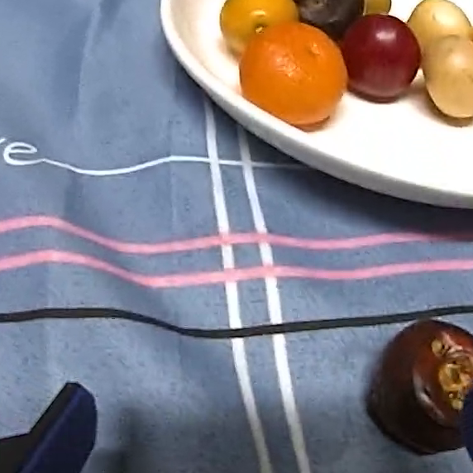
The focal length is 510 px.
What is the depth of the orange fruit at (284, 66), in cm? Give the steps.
True size ≈ 4.3 cm
Opposite edges: (247, 45), (340, 97)
Size in pixels = √((340 - 247)² + (97 - 45)²) = 107 px
Depth = focal length · true size / size in pixels = 510 · 4.3 / 107 = 20.5 cm
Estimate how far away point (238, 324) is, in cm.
16.5
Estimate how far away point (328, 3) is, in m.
0.233
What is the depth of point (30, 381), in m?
0.143
